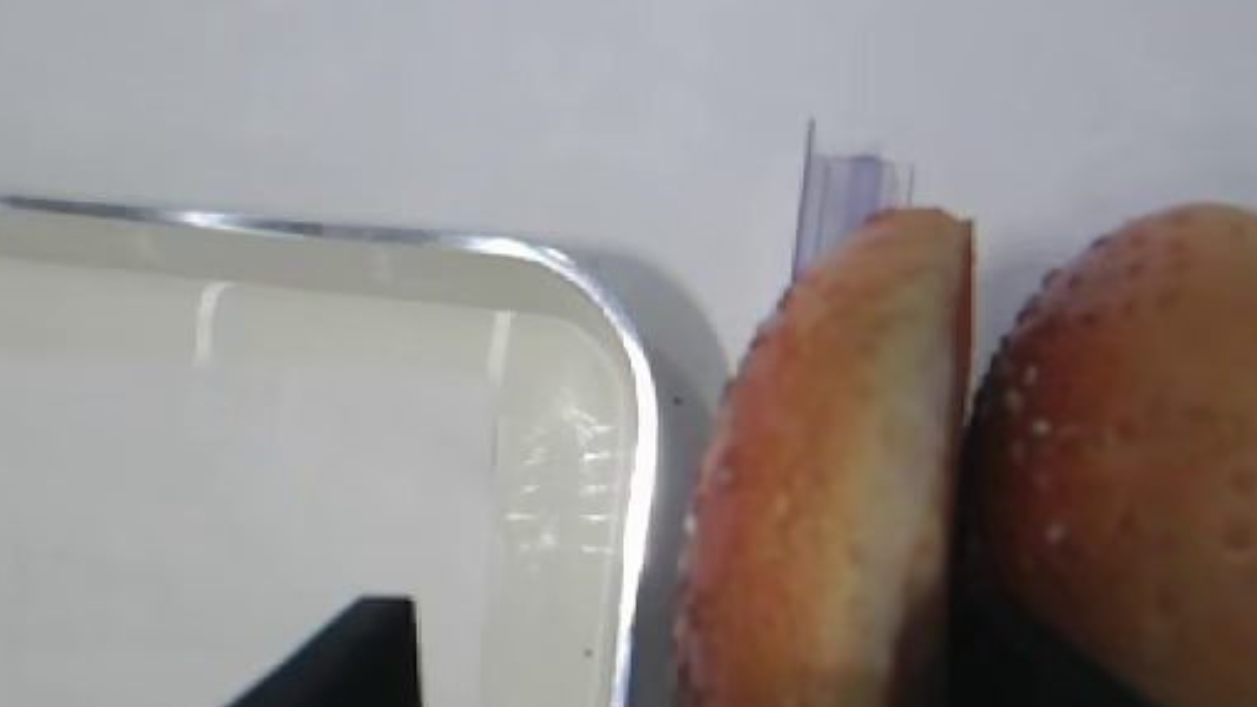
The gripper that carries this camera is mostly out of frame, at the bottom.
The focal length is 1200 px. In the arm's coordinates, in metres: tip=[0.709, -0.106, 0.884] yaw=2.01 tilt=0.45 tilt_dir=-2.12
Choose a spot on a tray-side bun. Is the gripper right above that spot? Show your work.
Tray-side bun: at (839, 641)
Where the gripper would land: (680, 674)
Error right in the picture: about 0.018 m
Error up in the picture: about 0.007 m
Picture right, in the arm's axes = (cos(yaw), sin(yaw)) = (cos(2.01), sin(2.01)) = (-0.425, 0.905)
Picture up, in the arm's axes = (-sin(yaw), cos(yaw)) = (-0.905, -0.425)
Move = error right * picture right + error up * picture up = 0.018 * (-0.425, 0.905) + 0.007 * (-0.905, -0.425) = (-0.014, 0.013) m
Target = tip + move = (0.709, -0.106) + (-0.014, 0.013) = (0.695, -0.093) m
Distance to move = sqrt((-0.014)^2 + 0.013^2) = 0.019 m
Lined up (within 0.02 m)? 0.019 < 0.02, so yes
